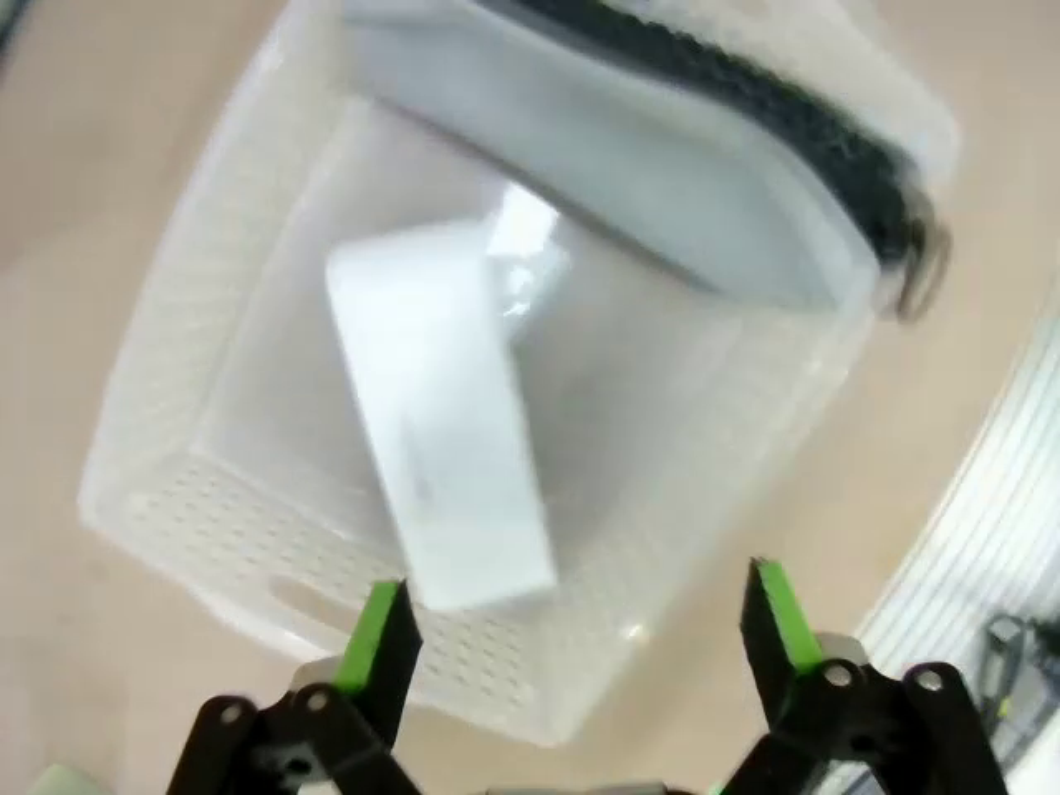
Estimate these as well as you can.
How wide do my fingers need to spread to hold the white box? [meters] 0.051
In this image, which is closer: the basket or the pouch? pouch
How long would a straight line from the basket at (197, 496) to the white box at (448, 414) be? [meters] 0.127
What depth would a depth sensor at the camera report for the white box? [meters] 0.187
